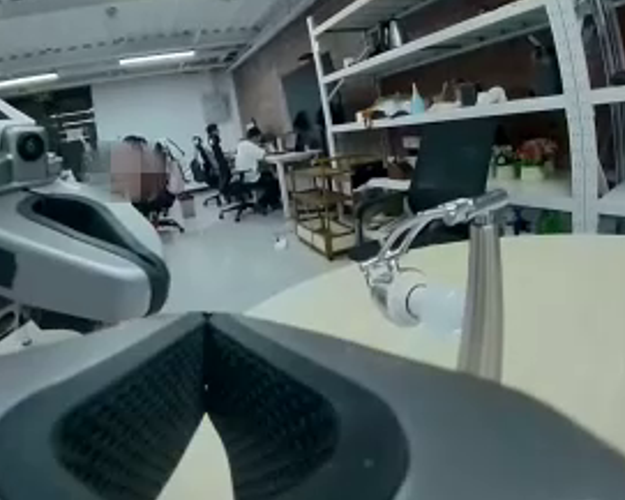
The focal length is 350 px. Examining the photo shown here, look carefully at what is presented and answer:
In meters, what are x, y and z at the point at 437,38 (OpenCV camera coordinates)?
(0.695, -1.024, 1.584)

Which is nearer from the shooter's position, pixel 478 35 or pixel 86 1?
pixel 478 35

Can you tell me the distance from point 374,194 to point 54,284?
2.542 metres

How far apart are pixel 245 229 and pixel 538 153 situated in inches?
114.06

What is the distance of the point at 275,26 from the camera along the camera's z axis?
145.71 inches

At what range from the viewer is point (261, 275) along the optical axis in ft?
8.572

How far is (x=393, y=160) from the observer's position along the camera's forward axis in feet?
7.384

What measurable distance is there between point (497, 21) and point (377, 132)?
176.6cm

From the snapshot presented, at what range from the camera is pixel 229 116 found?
4.644 m

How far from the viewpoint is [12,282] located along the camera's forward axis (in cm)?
10.7

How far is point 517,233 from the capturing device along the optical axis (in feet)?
5.918

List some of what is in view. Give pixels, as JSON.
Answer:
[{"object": "lamp", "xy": [462, 289]}]

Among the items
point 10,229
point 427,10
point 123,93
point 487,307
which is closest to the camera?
point 10,229

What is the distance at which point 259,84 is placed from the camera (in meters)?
4.239

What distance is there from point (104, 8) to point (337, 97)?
2715 mm

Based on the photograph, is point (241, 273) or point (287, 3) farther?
point (287, 3)

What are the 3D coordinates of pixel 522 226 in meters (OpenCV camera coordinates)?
(1.094, -0.071, 1.804)

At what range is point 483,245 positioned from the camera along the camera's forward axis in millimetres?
247
